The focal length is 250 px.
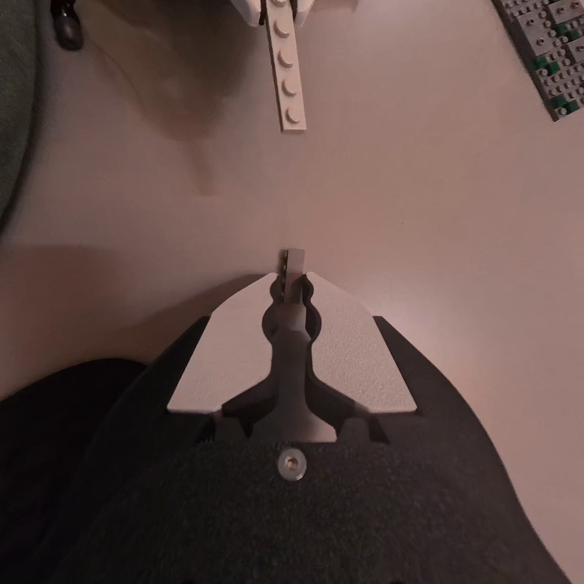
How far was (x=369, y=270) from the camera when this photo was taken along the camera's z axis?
157 millimetres

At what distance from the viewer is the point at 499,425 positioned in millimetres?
163

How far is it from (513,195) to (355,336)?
18.7 centimetres

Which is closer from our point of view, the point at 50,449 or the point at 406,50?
the point at 50,449

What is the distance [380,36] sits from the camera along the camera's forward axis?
17.0cm

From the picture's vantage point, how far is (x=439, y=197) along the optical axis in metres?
0.168

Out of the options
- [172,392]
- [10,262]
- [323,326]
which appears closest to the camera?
[172,392]

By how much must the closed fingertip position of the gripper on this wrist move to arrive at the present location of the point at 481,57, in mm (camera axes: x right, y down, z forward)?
(140, -165, 37)

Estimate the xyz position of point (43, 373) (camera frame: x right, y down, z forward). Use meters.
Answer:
(-0.128, 0.042, 0.126)

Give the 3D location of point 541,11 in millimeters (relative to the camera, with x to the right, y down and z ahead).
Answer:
(191, -214, 187)

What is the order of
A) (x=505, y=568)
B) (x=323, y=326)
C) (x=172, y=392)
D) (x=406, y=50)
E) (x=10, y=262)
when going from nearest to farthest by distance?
1. (x=505, y=568)
2. (x=172, y=392)
3. (x=323, y=326)
4. (x=10, y=262)
5. (x=406, y=50)

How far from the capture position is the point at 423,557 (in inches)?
1.52

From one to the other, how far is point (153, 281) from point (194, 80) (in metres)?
0.124

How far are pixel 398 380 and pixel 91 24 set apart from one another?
243 mm

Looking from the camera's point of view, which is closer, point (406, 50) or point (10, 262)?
point (10, 262)

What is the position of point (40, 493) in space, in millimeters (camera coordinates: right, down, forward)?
(-108, 87, 105)

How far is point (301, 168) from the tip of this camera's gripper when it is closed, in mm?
70

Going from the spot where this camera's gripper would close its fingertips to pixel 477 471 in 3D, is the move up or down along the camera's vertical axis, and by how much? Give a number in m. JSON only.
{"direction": "down", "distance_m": 0.047}

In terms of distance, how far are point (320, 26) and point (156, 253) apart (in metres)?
0.184

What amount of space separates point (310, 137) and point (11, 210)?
0.172m

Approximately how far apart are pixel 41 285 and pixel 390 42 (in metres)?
0.266

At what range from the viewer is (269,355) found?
7.9 centimetres

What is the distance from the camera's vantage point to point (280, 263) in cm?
14.9

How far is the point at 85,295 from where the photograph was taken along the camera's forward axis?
13.2cm

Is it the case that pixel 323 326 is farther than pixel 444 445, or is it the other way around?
pixel 323 326

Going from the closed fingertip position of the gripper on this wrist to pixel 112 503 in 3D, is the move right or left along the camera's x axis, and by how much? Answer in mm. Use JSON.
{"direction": "left", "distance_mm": 33}

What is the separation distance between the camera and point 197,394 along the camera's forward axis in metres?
0.067
